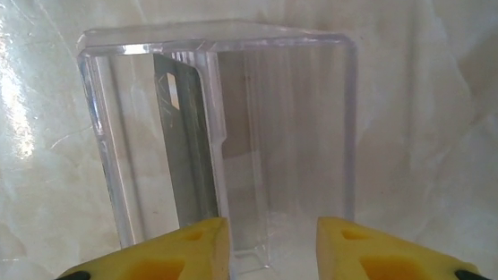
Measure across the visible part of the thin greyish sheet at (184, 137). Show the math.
Physical span ≈ 1.8 cm
Edges: (165, 141), (207, 134)
Span in pixels = √((207 - 165)² + (141 - 134)²) = 43 px
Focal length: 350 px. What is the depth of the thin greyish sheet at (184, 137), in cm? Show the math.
Distance from the camera = focal length · physical span / span in pixels = 350 · 1.8 / 43 = 14.7 cm
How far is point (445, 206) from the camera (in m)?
0.171
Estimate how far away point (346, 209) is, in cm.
16.5
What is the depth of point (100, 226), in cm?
15.2
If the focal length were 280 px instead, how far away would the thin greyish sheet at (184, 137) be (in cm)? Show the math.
Distance from the camera = focal length · physical span / span in pixels = 280 · 1.8 / 43 = 11.7 cm
